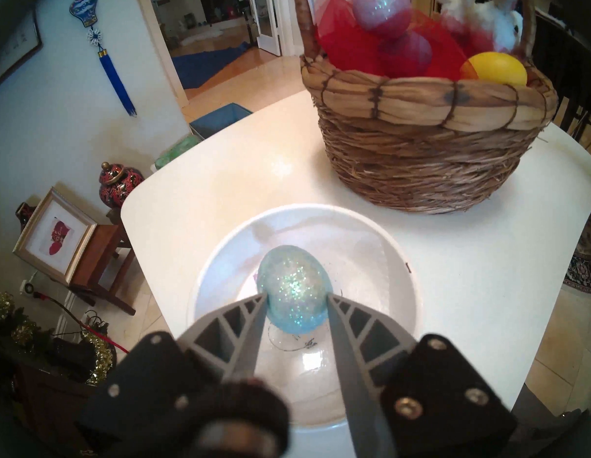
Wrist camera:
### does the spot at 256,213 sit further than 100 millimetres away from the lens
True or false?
true

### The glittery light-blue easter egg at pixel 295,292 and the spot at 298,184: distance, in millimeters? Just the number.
169

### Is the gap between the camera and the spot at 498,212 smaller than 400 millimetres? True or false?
true

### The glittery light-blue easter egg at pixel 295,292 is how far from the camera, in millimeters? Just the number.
122

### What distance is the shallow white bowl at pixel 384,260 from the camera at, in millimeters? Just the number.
154

